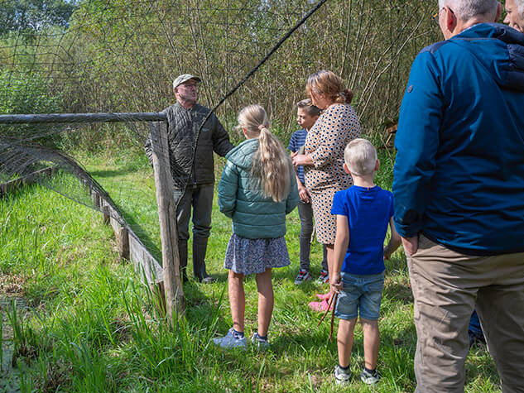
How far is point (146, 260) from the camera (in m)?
3.363
